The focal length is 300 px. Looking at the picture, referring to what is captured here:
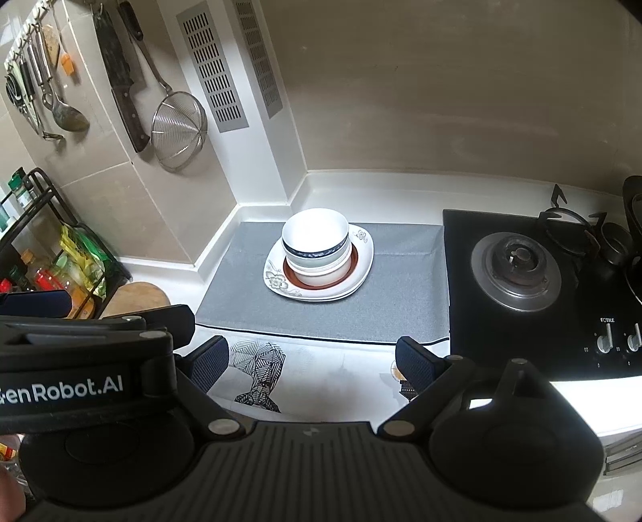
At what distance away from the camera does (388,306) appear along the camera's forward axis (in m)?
0.506

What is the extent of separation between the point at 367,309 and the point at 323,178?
41.1 centimetres

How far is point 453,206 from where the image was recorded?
0.647 m

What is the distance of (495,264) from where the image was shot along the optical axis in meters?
0.491

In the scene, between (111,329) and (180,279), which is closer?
(111,329)

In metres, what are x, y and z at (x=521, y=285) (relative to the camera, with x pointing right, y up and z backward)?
(0.378, -0.027, -0.453)

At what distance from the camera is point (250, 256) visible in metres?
0.666

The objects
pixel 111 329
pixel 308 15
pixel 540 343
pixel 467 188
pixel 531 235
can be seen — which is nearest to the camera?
pixel 111 329

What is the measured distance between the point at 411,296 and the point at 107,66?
653 mm

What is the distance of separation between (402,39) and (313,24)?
186 millimetres

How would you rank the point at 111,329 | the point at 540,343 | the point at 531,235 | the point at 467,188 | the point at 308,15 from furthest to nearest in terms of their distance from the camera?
the point at 467,188 → the point at 531,235 → the point at 308,15 → the point at 540,343 → the point at 111,329

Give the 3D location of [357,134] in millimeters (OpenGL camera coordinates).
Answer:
(104, 325, -660)

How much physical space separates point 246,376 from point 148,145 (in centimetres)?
44.3

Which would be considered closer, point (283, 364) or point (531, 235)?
point (283, 364)

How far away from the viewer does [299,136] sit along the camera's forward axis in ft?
2.311

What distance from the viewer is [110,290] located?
0.677 m

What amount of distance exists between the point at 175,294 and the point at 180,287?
0.022 meters

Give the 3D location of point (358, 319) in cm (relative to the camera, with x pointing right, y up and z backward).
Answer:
(7.5, -8.3, -50.2)

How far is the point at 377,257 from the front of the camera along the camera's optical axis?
23.00 inches

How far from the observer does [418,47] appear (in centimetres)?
45.5

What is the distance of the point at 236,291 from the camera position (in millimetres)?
607

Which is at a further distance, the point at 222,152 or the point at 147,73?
the point at 222,152

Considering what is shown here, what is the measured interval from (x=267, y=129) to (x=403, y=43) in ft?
1.131
